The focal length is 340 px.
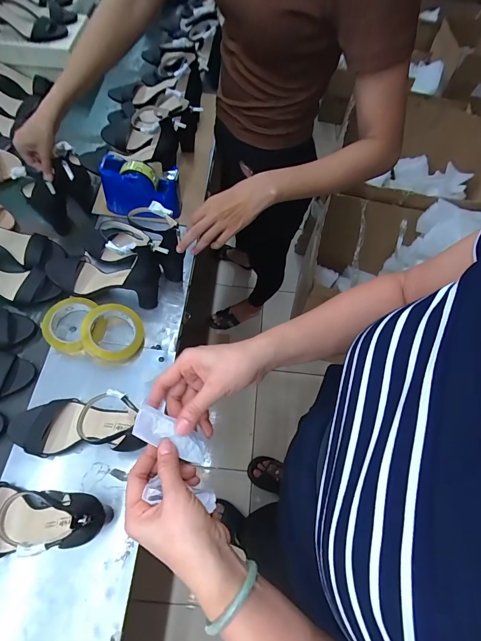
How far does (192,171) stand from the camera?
0.874 meters

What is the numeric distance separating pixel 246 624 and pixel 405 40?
706 millimetres

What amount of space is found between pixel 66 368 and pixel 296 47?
0.649 meters

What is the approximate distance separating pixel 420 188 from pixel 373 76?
125.0 cm

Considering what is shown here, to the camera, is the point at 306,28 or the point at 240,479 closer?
the point at 306,28

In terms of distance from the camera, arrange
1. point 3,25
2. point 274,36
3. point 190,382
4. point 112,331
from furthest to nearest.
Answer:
point 3,25
point 112,331
point 274,36
point 190,382

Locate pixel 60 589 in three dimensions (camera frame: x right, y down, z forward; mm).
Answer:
(-250, 374, 473)

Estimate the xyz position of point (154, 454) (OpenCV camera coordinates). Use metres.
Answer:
(-0.085, 0.133, 0.338)

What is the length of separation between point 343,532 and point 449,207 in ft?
4.032

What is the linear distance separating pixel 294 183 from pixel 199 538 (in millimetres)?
478

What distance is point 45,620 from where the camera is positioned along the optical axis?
0.457 meters

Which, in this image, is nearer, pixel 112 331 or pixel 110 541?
pixel 110 541

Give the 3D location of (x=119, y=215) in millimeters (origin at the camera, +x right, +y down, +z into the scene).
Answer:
(-274, -238, 775)

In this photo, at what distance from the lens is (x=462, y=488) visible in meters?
0.172

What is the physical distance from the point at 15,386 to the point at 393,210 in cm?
121.4

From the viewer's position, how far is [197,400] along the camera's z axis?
332 mm

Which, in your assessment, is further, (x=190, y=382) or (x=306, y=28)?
(x=306, y=28)

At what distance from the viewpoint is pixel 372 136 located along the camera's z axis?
1.766 ft

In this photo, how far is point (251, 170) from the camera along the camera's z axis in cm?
70.8

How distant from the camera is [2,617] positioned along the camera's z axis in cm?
45.5

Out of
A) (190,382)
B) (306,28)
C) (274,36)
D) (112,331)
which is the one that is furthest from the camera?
(112,331)

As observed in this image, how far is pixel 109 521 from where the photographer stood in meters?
0.518

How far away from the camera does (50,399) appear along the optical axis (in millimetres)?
584
